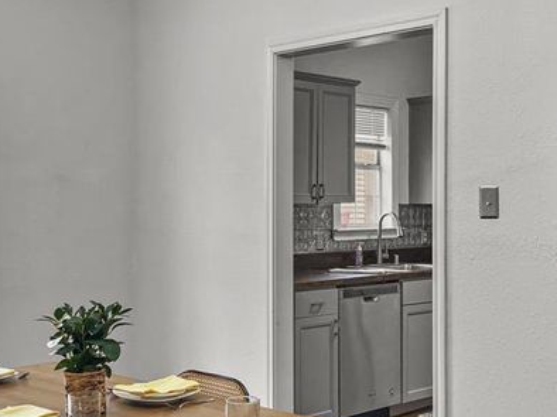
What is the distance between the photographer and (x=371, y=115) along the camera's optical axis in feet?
21.8

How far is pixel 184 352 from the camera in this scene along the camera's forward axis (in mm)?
4751

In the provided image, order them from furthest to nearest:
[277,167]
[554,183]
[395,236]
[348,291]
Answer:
[395,236]
[348,291]
[277,167]
[554,183]

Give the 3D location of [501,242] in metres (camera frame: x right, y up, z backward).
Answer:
(0.85, -0.13, -3.44)

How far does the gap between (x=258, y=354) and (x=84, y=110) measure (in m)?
1.64

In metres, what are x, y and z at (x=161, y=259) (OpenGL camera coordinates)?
(-0.65, -0.28, -4.90)

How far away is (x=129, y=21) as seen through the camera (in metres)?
5.06

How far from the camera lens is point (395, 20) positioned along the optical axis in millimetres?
3771

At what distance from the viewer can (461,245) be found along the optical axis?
11.7ft

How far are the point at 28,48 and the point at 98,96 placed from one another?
480mm

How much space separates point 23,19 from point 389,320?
9.44 feet

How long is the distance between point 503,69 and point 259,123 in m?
1.35

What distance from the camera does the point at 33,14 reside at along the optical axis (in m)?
4.61

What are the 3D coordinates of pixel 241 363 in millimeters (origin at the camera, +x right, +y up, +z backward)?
(-190, -785, -4471)

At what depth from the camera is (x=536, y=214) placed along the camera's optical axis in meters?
3.34

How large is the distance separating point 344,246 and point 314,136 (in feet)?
3.34

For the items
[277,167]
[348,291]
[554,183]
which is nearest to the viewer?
[554,183]

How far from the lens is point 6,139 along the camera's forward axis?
177 inches

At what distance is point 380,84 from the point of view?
6629mm

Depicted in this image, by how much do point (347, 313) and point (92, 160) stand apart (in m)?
1.77

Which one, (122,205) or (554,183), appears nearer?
(554,183)

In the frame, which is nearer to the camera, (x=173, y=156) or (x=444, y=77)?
(x=444, y=77)
